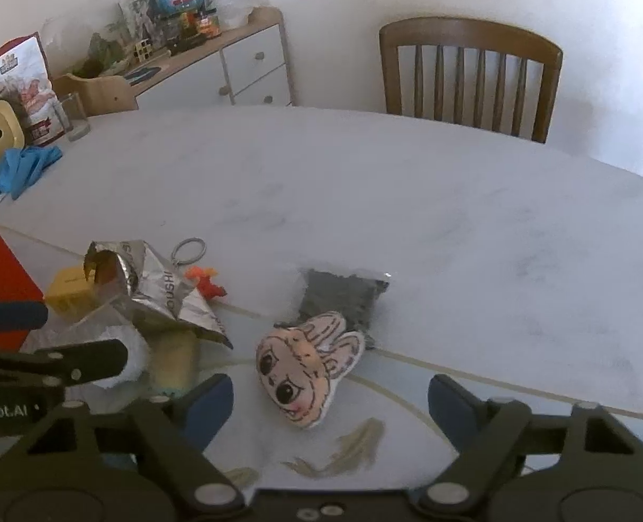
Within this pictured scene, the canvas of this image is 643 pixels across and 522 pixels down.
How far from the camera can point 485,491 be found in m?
0.053

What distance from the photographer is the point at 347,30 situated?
96.4 centimetres

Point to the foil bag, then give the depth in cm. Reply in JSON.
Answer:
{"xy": [156, 287], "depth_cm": 20.1}

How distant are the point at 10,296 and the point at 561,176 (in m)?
0.489

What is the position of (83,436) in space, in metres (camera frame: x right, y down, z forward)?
(-0.050, 0.035, 0.065)

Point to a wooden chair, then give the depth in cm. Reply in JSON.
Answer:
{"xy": [472, 33], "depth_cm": 76.9}

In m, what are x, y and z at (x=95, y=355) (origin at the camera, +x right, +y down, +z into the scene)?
(-0.104, 0.042, 0.156)

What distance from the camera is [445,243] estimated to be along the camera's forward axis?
0.889ft

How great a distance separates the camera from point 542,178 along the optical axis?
31.6 centimetres

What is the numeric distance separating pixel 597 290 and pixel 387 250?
0.504 feet

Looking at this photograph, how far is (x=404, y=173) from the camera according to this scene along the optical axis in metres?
0.339

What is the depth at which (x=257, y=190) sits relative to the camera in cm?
34.8

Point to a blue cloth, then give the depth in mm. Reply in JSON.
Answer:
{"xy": [18, 172], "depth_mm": 469}

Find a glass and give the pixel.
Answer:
(73, 118)

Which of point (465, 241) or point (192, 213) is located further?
point (192, 213)

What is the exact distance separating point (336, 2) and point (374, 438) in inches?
42.69

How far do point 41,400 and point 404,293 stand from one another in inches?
8.12

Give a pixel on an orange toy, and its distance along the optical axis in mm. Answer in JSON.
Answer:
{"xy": [206, 283], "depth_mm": 250}

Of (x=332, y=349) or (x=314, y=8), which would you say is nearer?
(x=332, y=349)

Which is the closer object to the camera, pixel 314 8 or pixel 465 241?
pixel 465 241

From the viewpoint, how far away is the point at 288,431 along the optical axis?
18.7 cm

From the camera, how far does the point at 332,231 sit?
0.294 meters
